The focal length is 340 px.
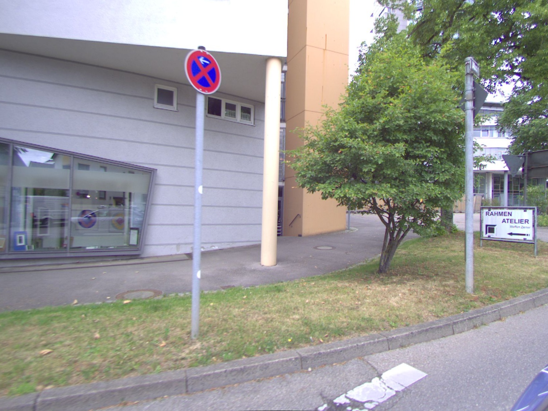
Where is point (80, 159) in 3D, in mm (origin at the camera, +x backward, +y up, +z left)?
(-9293, 1194, 5239)

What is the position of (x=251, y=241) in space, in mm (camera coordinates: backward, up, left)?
(-11934, -1232, 792)

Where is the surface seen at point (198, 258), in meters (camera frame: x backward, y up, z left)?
(-9.37, -1.41, 2.05)

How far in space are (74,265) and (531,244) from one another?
39.5ft

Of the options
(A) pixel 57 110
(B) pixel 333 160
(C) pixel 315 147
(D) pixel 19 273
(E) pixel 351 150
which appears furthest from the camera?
(A) pixel 57 110

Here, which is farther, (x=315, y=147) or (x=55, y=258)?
(x=55, y=258)

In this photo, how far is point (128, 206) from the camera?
393 inches

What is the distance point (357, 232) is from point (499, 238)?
5.04 m

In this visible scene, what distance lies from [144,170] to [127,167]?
1.48ft

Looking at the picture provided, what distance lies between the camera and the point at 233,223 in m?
11.6

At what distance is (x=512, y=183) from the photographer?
199 feet

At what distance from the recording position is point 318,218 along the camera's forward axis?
1466 centimetres

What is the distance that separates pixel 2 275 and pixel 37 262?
1.51 m

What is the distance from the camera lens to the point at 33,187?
9.12 metres

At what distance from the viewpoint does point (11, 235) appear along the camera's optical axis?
869cm

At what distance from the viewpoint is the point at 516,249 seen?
323 inches

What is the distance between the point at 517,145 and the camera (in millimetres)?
19568

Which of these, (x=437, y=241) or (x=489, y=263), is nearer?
(x=489, y=263)

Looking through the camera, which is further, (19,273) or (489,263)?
(19,273)

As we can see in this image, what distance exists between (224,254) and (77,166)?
459 cm

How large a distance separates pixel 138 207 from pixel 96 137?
216cm

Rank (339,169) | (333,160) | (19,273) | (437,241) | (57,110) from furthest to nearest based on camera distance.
(437,241) → (57,110) → (19,273) → (339,169) → (333,160)

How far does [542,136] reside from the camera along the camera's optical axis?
61.4ft
